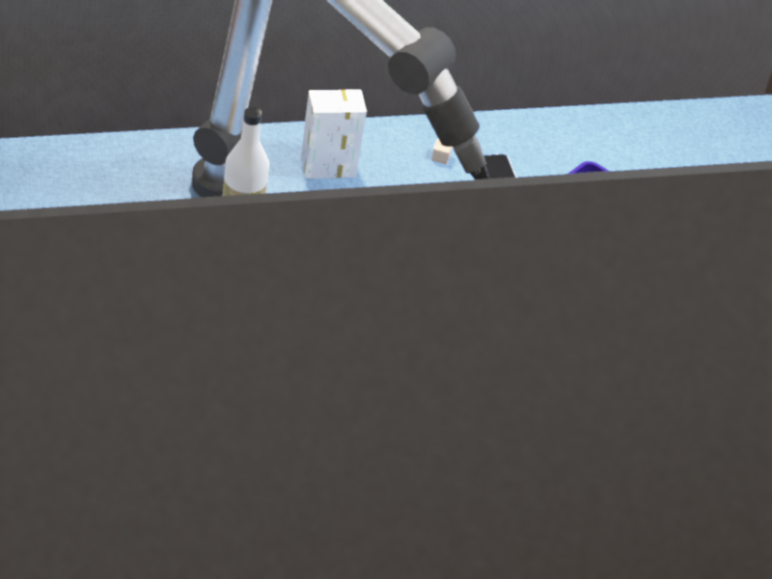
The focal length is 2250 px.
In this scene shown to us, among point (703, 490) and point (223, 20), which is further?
point (223, 20)

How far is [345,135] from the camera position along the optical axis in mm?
4144

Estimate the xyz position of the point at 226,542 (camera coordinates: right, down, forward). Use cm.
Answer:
(-27.7, 43.9, 389.7)

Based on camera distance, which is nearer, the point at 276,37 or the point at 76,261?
the point at 76,261

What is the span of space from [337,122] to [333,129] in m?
0.019

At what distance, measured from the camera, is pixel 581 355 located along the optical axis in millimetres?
3765

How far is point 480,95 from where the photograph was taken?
4.718m

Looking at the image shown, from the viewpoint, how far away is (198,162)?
4.145 metres

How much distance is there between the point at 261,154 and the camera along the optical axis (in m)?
3.905

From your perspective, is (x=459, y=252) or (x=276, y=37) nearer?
(x=459, y=252)

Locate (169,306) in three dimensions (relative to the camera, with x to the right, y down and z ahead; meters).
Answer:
(-0.333, 0.026, 3.457)

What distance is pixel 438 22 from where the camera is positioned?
14.938 ft

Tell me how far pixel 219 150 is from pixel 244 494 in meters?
0.641

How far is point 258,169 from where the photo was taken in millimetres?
3905

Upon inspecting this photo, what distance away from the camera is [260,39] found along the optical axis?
3.884 m

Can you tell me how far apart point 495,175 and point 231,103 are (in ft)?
1.874

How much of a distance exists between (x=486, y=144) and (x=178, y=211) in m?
1.147

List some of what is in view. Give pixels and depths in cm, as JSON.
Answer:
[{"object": "box", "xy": [333, 134], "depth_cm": 413.7}]
